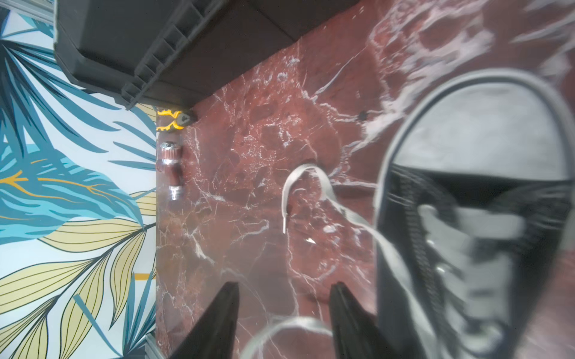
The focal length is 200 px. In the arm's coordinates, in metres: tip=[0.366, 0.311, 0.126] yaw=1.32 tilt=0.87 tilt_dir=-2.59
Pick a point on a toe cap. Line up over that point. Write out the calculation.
Toe cap: at (485, 130)
Going straight down, the gripper lands at: (365, 248)
Error right in the image ≈ 0.077 m
Error up in the image ≈ 0.073 m
Image right, in the arm's axes = (cos(yaw), sin(yaw)) = (cos(1.32), sin(1.32)) = (0.248, 0.969)
Image up, in the arm's axes = (-sin(yaw), cos(yaw)) = (-0.969, 0.248)
Move = error right × image right + error up × image up = 0.077 × (0.248, 0.969) + 0.073 × (-0.969, 0.248) = (-0.052, 0.093) m
New position = tip + move = (0.366, 0.311) + (-0.052, 0.093) = (0.314, 0.404) m
Distance to move = √((-0.052)² + 0.093²) = 0.107 m
Lined up already (within 0.02 m)? 0.107 ≥ 0.02, so no
